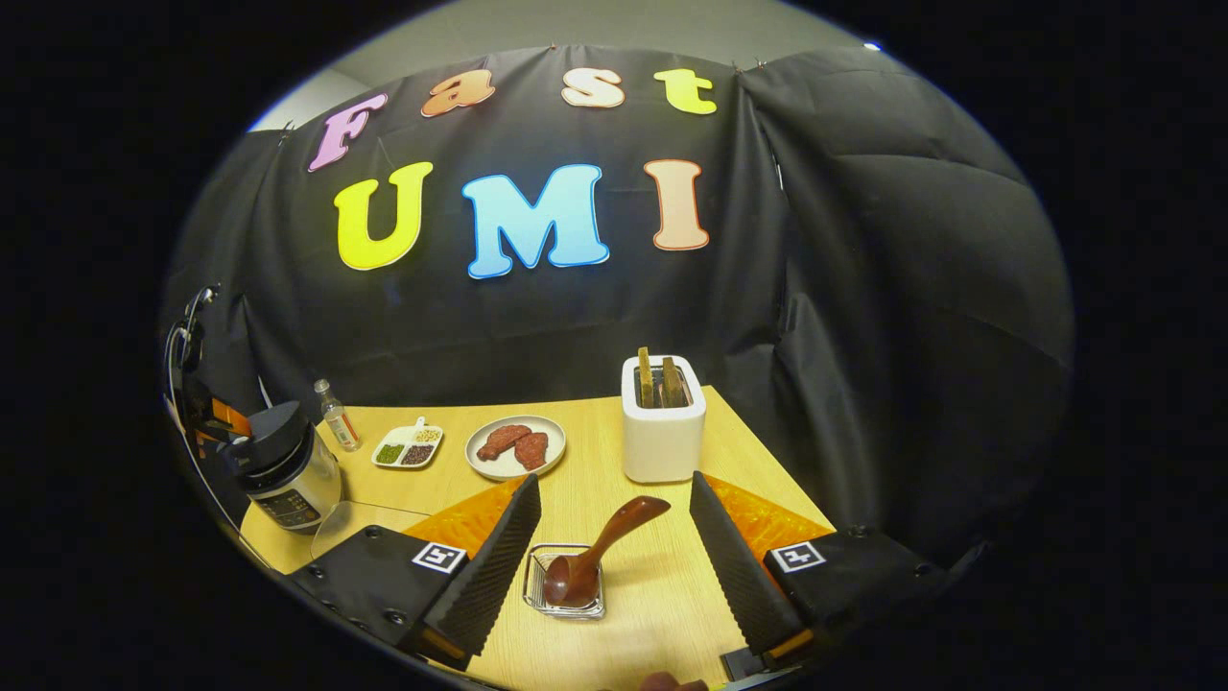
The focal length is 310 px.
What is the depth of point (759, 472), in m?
0.444
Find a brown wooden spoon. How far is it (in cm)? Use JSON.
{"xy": [607, 542], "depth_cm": 22.3}
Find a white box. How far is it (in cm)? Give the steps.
Location: (662, 431)
Endpoints: (622, 416), (705, 414)
Size in the image = √((705 − 622)² + (416 − 414)²) = 83 px
Physical size ≈ 11.7 cm
Distance from the camera = focal length × physical size ÷ size in the image = 310 × 11.7 ÷ 83 = 43.7 cm
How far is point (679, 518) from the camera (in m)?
0.379
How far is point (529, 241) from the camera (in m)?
0.703
